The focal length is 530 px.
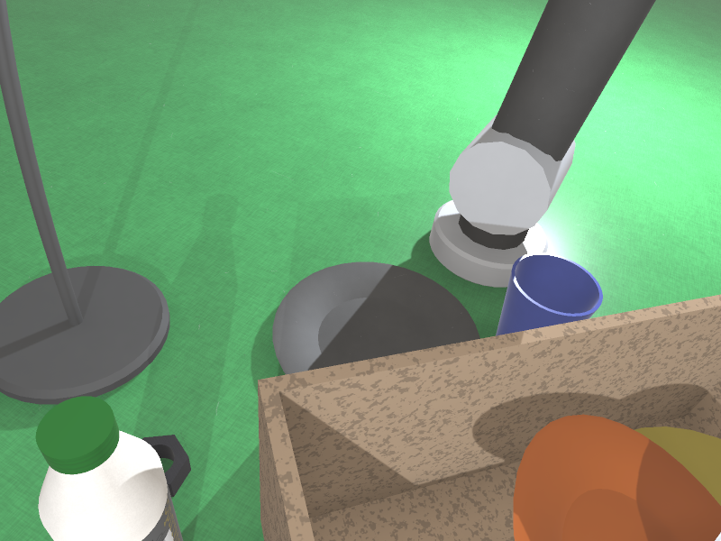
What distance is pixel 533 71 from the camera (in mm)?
468

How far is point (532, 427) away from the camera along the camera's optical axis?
395 millimetres

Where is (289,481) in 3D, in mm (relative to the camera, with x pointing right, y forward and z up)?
(-31, 230, -92)

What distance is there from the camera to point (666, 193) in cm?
79.5

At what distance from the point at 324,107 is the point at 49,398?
613 mm

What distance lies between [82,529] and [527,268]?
40.1 centimetres

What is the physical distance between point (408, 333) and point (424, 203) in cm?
23.5

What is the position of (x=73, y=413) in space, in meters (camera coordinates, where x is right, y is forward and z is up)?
(-0.124, 0.229, -0.062)

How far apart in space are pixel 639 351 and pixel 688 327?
0.036m

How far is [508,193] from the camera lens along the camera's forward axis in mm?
521

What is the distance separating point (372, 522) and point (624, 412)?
22.3cm

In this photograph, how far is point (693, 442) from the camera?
0.377 metres

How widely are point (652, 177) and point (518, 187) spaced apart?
442mm

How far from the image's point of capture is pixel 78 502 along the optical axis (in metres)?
0.233

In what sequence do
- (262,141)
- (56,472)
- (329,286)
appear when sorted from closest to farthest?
(56,472) < (329,286) < (262,141)

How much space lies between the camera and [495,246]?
0.587 m

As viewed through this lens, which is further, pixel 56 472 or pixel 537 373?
pixel 537 373

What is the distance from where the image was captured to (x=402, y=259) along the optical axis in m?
0.611

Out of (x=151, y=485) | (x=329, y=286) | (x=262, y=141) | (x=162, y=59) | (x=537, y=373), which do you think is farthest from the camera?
(x=162, y=59)

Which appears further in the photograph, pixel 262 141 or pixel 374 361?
pixel 262 141

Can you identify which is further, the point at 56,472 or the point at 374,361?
the point at 374,361

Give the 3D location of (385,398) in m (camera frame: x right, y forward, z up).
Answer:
(0.014, 0.300, -0.073)

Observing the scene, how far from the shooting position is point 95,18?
1.033 metres
